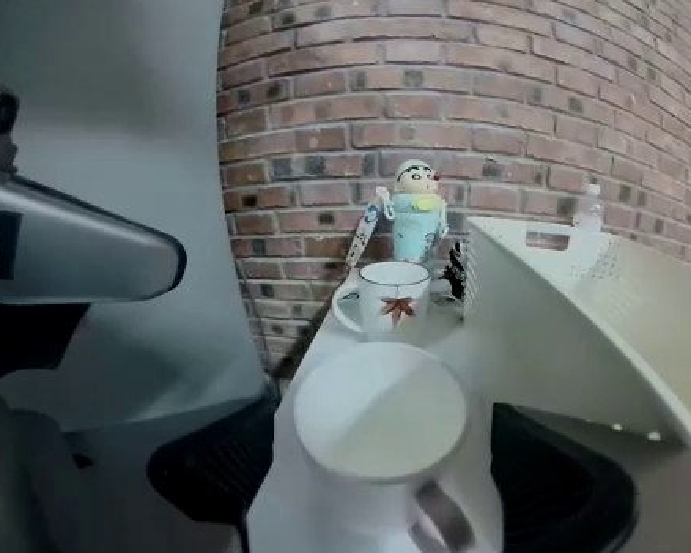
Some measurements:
**Question:** Which has the larger depth value, the spot at pixel column 565, row 232 or the spot at pixel column 191, row 249?
**Answer:** the spot at pixel column 191, row 249

**Question:** Which has the larger depth value, the spot at pixel column 365, row 189 or the spot at pixel column 358, row 306?
**Answer:** the spot at pixel column 365, row 189

**Question:** Which has the larger depth value, the spot at pixel column 356, row 98 or the spot at pixel column 291, row 339?
**Answer:** the spot at pixel column 291, row 339

**Question:** Taking depth into account, what's the distance between the spot at pixel column 436, row 342 and the spot at pixel column 358, row 306? (Unit: inches)
**Answer:** 4.2 inches

**Question:** Report the depth value at the spot at pixel column 436, row 342. (Unit: inches)
**Answer:** 10.7 inches

**Question:** I want to know how far the spot at pixel column 291, row 339 is from the spot at pixel column 191, row 249. (Unit: inches)
**Answer:** 14.6 inches

**Question:** Taking depth into account, what's the distance between the spot at pixel column 365, row 189 and the spot at pixel column 565, row 232? (Unit: inches)
**Answer:** 14.8 inches

